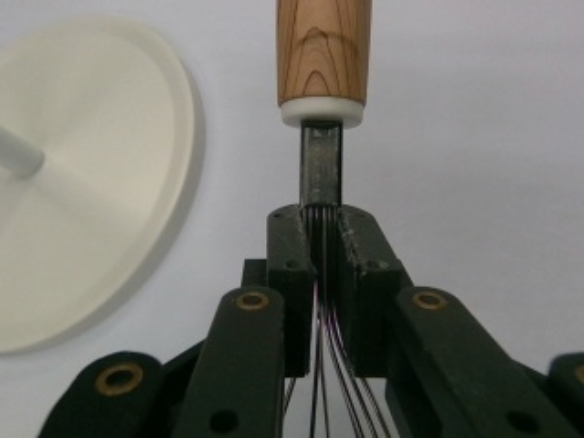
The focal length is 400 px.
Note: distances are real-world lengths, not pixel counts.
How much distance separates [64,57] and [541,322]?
30.4 centimetres

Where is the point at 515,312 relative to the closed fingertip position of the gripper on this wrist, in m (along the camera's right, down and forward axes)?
(0.078, 0.029, 0.039)

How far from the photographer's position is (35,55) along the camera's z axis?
26.7 centimetres

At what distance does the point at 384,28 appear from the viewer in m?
0.209

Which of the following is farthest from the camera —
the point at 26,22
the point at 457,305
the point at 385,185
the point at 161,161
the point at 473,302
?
the point at 26,22

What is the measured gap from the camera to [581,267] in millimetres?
151

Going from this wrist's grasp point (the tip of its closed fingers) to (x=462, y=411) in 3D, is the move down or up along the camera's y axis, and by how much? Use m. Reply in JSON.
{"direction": "down", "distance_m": 0.017}

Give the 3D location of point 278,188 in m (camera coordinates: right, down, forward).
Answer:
(-0.007, -0.015, 0.196)

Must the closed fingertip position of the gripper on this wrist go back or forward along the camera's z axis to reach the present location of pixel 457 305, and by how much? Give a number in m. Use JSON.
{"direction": "back", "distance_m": 0.041}

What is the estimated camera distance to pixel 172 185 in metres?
0.201

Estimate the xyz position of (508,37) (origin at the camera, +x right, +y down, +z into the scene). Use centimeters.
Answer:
(10.3, -8.6, 18.9)

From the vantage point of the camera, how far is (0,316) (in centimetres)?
20.5

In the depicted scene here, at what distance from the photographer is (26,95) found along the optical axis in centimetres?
25.8

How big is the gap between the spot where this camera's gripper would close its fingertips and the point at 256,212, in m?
0.087

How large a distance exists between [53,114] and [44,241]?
8.5cm

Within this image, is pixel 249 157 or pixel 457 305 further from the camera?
pixel 249 157

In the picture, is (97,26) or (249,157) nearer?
(249,157)

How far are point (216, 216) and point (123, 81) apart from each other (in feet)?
0.358

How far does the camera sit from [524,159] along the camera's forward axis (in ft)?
0.554

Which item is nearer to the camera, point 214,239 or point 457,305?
point 457,305

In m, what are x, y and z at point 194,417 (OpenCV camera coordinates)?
(-0.012, 0.024, 0.048)

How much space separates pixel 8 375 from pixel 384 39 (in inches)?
10.39

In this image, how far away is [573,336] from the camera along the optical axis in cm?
14.4

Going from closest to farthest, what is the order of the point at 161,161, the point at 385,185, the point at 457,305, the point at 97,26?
1. the point at 457,305
2. the point at 385,185
3. the point at 161,161
4. the point at 97,26

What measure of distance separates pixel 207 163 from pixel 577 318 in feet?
0.581

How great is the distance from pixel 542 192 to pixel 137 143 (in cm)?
19.8

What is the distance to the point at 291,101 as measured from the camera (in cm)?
10.2
